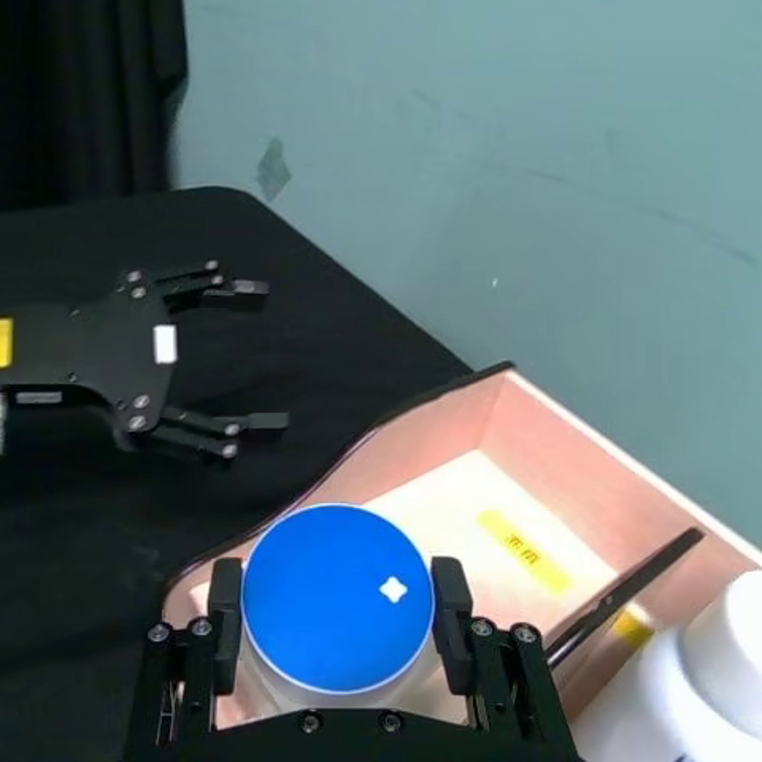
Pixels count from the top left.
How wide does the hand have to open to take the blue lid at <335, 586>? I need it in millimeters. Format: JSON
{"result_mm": 46}
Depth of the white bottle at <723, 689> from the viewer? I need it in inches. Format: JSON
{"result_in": 5.8}
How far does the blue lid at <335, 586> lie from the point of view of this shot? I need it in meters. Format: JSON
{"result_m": 0.152}
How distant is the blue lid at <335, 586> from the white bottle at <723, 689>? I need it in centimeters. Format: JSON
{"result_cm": 9.6}
